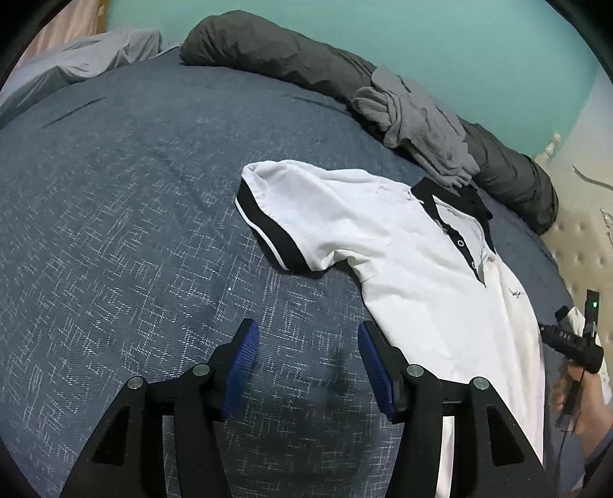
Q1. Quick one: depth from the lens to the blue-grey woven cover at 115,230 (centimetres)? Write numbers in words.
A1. Fourteen centimetres

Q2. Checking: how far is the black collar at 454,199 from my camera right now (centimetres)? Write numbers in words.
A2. Forty-one centimetres

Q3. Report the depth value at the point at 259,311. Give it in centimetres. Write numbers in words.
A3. Sixteen centimetres

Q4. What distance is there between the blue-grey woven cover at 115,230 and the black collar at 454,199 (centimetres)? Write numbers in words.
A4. Fifty-four centimetres

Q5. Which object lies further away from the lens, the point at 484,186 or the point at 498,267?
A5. The point at 484,186

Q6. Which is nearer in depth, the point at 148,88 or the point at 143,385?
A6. The point at 143,385

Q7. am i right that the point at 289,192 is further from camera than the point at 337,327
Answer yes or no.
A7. Yes

